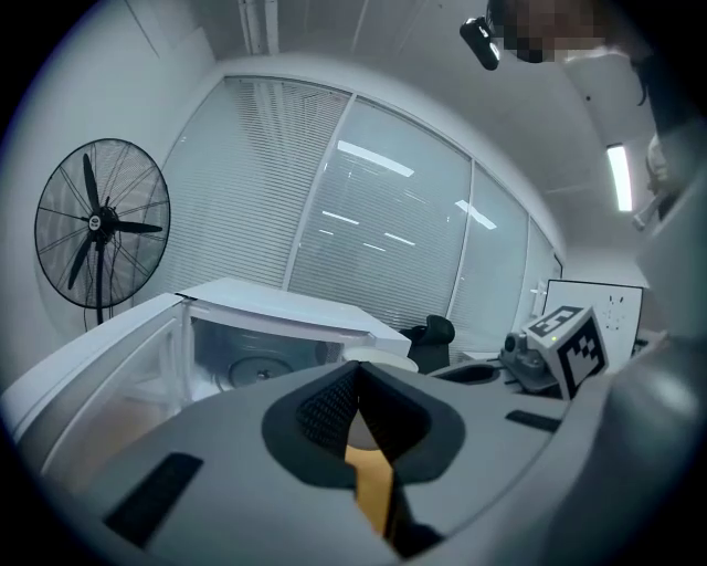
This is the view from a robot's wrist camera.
Prompt: Along the viewing direction, how far away is the surface at (231, 262) in mm? Answer in JSON.
Response: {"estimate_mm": 773}

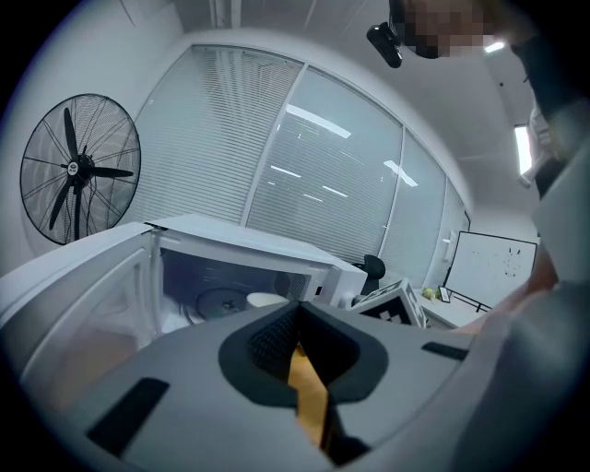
Prompt: Along the viewing direction, how far away is the surface at (237, 119) in mm? Answer in JSON.
Response: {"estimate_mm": 699}

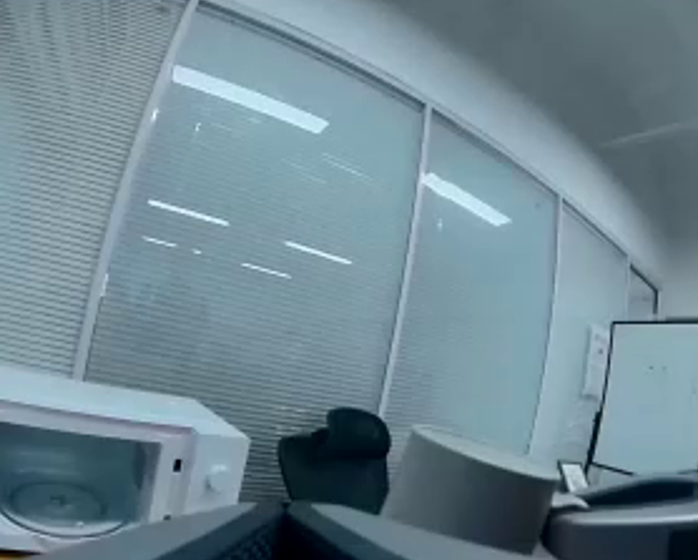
Prompt: Along the viewing direction, how far away is the surface at (295, 352) in mm? Answer in JSON.
Response: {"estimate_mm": 1293}

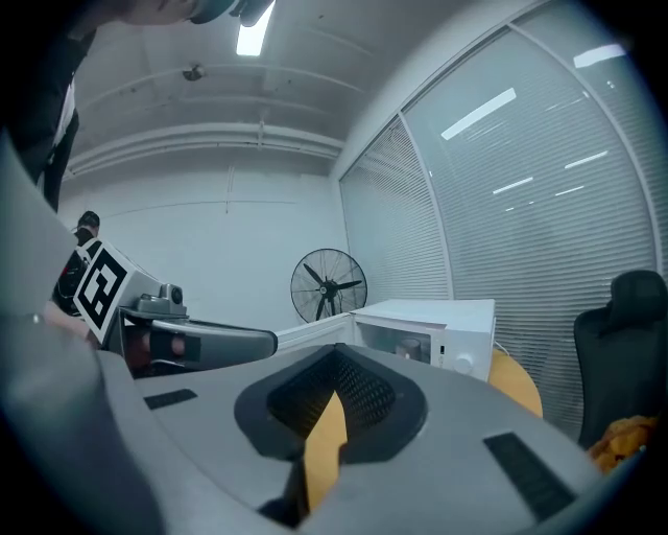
Prompt: Along the viewing direction, how far away is the surface at (432, 258) in mm? Answer in JSON.
Response: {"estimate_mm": 917}

